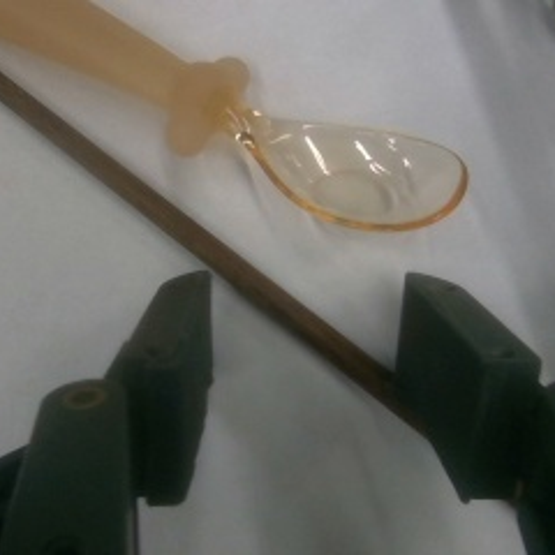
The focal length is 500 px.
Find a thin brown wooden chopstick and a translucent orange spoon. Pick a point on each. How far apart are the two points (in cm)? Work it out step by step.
Thin brown wooden chopstick: pixel (253, 283), depth ~ 11.1 cm
Translucent orange spoon: pixel (378, 179), depth ~ 11.3 cm
Difference in the image plane ~ 3.7 cm
Depth difference = 11.3 - 11.1 = 0.2 cm
Distance = sqrt(difference in the image plane**2 + depth difference**2) = sqrt(3.7**2 + 0.2**2) = 3.7 cm
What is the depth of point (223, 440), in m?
0.109
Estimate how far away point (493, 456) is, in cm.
7.0
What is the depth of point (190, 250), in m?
0.111
